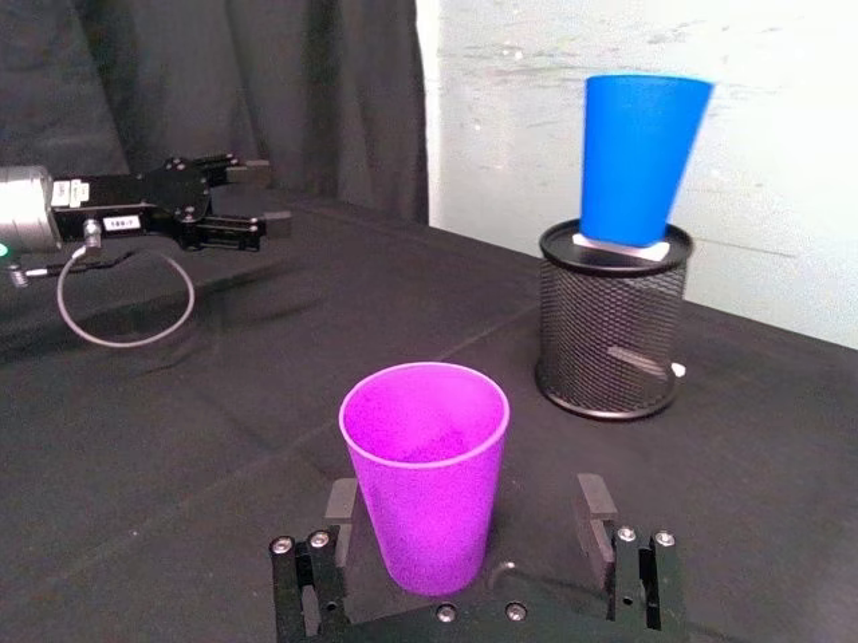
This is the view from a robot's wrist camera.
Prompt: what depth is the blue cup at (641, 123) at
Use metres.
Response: 0.253

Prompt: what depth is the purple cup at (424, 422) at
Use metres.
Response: 0.232

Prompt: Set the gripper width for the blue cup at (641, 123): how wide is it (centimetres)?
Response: 4.9

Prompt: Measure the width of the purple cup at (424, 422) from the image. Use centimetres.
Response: 5.3

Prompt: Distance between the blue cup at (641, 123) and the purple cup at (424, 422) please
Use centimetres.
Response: 17.6

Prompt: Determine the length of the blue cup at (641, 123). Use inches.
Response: 3.3

